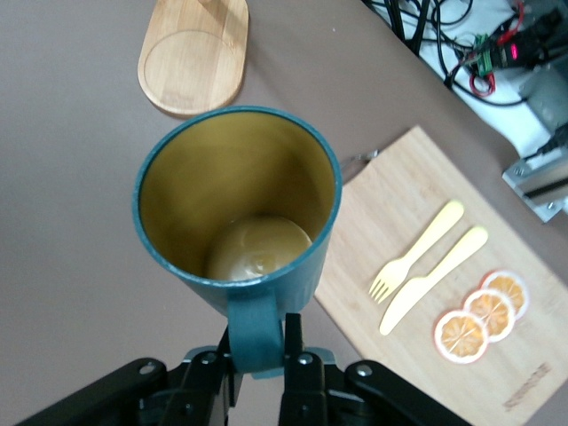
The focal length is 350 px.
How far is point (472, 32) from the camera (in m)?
0.51
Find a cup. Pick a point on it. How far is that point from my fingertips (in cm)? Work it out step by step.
Where the fingertips would meet: at (265, 346), depth ≈ 16.4 cm
Cup: at (235, 203), depth ≈ 20.8 cm
Ahead = object depth − fingertip depth = 20.8 − 16.4 = 4.4 cm
Right of the fingertips ≈ -2.1 cm
Down from the fingertips ≈ -7.0 cm
Distance = √(ahead² + right² + down²) = √(4.4² + (-2.1)² + (-7.0)²) = 8.5 cm
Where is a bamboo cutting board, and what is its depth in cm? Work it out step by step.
Position in the image: (193, 48)
Edges: (139, 58), (244, 58)
Apparent size = 244 − 139 = 105 px
Actual size ≈ 13.9 cm
Depth = focal length × actual size ÷ apparent size = 350 × 13.9 ÷ 105 = 46.3 cm
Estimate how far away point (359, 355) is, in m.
0.39
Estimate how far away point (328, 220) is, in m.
0.13
